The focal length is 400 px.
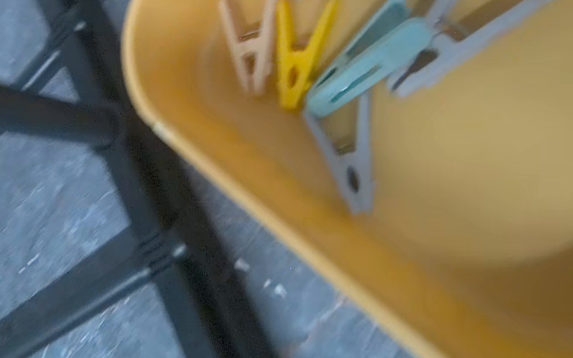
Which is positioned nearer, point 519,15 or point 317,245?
point 317,245

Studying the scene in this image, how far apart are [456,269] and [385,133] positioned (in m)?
0.063

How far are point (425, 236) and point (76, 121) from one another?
175mm

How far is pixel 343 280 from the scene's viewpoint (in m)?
0.161

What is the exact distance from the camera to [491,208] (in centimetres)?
20.6

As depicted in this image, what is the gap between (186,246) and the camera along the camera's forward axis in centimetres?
21.0

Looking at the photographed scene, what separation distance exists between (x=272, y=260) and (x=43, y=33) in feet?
0.825

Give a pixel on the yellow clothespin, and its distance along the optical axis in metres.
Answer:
(301, 59), 0.216 metres

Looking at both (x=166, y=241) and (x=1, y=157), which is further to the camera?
(x=1, y=157)

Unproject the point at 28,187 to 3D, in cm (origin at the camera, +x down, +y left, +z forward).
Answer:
(0.8, 21.2, 29.0)

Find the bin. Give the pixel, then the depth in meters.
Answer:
(412, 292), 0.186 meters

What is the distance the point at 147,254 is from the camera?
0.213 m

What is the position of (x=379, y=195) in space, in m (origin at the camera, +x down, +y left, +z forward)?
(0.007, -0.040, 0.216)

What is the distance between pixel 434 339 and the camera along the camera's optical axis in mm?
161

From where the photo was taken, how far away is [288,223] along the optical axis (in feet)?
0.556

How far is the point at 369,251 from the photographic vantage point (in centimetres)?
19.7

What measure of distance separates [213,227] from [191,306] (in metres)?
0.051

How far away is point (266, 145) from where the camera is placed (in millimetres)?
227

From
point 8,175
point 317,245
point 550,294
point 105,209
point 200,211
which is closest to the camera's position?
point 317,245
